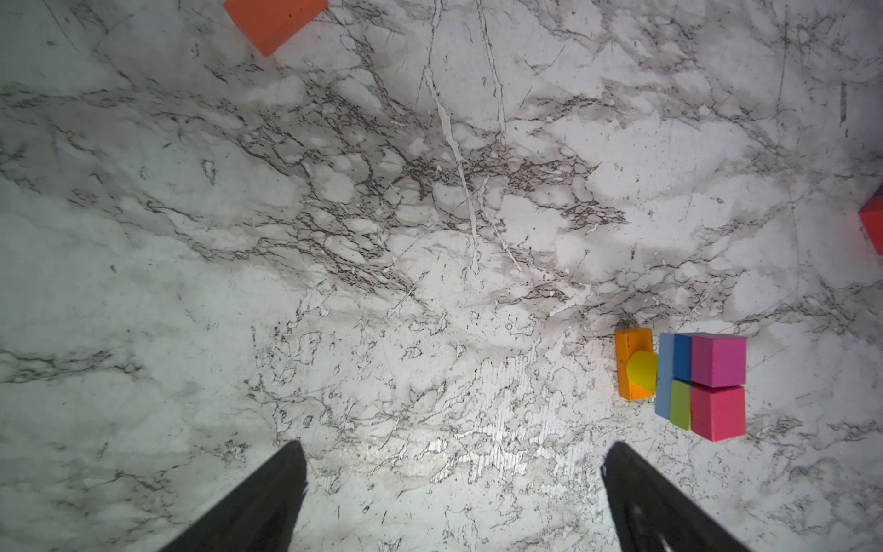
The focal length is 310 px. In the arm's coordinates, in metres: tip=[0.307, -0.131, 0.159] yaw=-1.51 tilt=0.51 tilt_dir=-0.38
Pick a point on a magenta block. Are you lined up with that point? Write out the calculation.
Magenta block: at (719, 355)
Spot straight below the gripper: (405, 350)
Gap right in the image ≈ 0.195 m
Gap up in the image ≈ 0.006 m
Image right, in the arm's axes = (cos(yaw), sin(yaw)) = (cos(-1.51), sin(-1.51)) = (0.061, -0.998)
Image up, in the arm's axes = (-sin(yaw), cos(yaw)) = (0.998, 0.061)
Move = gap right * image right + gap up * image up = 0.195 * (0.061, -0.998) + 0.006 * (0.998, 0.061) = (0.018, -0.194) m
New position = tip + move = (0.307, -0.131) + (0.018, -0.194) = (0.325, -0.325) m
Length of the move = sqrt(0.018^2 + (-0.194)^2) = 0.195 m
Lined up (within 0.02 m)? 0.195 >= 0.02, so no
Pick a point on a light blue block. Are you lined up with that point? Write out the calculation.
Light blue block: at (667, 338)
Spot straight below the gripper: (405, 350)
Gap right in the image ≈ 0.194 m
Gap up in the image ≈ 0.010 m
Image right, in the arm's axes = (cos(yaw), sin(yaw)) = (cos(-1.51), sin(-1.51)) = (0.061, -0.998)
Image up, in the arm's axes = (-sin(yaw), cos(yaw)) = (0.998, 0.061)
Move = gap right * image right + gap up * image up = 0.194 * (0.061, -0.998) + 0.010 * (0.998, 0.061) = (0.022, -0.193) m
New position = tip + move = (0.307, -0.131) + (0.022, -0.193) = (0.329, -0.324) m
Length of the move = sqrt(0.022^2 + (-0.193)^2) = 0.194 m
Lined up (within 0.02 m)? 0.194 >= 0.02, so no
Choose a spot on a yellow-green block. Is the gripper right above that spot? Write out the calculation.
Yellow-green block: at (679, 416)
Spot straight below the gripper: (405, 350)
Gap right in the image ≈ 0.190 m
Gap up in the image ≈ -0.041 m
Image right, in the arm's axes = (cos(yaw), sin(yaw)) = (cos(-1.51), sin(-1.51)) = (0.061, -0.998)
Image up, in the arm's axes = (-sin(yaw), cos(yaw)) = (0.998, 0.061)
Move = gap right * image right + gap up * image up = 0.190 * (0.061, -0.998) + (-0.041) * (0.998, 0.061) = (-0.029, -0.192) m
New position = tip + move = (0.307, -0.131) + (-0.029, -0.192) = (0.278, -0.323) m
Length of the move = sqrt((-0.029)^2 + (-0.192)^2) = 0.194 m
Lined up (within 0.02 m)? 0.194 >= 0.02, so no
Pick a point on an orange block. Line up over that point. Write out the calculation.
Orange block: at (268, 21)
Spot straight below the gripper: (405, 350)
Gap right in the image ≈ -0.092 m
Gap up in the image ≈ 0.213 m
Image right, in the arm's axes = (cos(yaw), sin(yaw)) = (cos(-1.51), sin(-1.51)) = (0.061, -0.998)
Image up, in the arm's axes = (-sin(yaw), cos(yaw)) = (0.998, 0.061)
Move = gap right * image right + gap up * image up = -0.092 * (0.061, -0.998) + 0.213 * (0.998, 0.061) = (0.207, 0.105) m
New position = tip + move = (0.307, -0.131) + (0.207, 0.105) = (0.514, -0.026) m
Length of the move = sqrt(0.207^2 + 0.105^2) = 0.232 m
Already lined up (within 0.02 m)? 0.232 >= 0.02, so no
